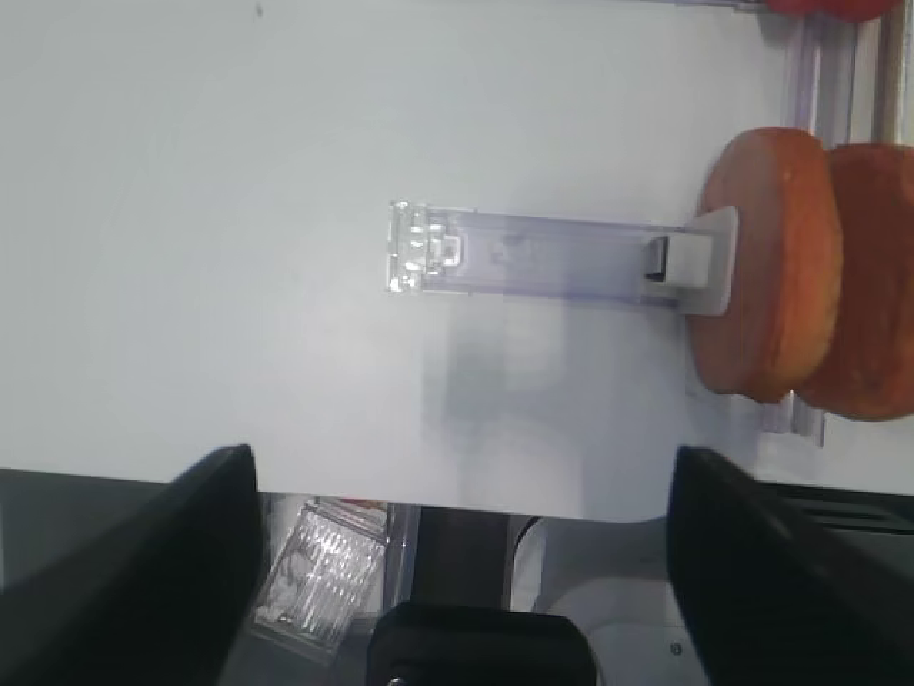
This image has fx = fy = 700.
Input: Would you say the bun halves seen at (771, 273) is left or right of the gripper?
(1) left
(2) right
Output: (2)
Input: What's the forward offset of the bun halves seen at (771, 273) from the fingertips along the tool axis?
(1) 7 cm
(2) 15 cm
(3) 5 cm
(4) 10 cm
Output: (4)
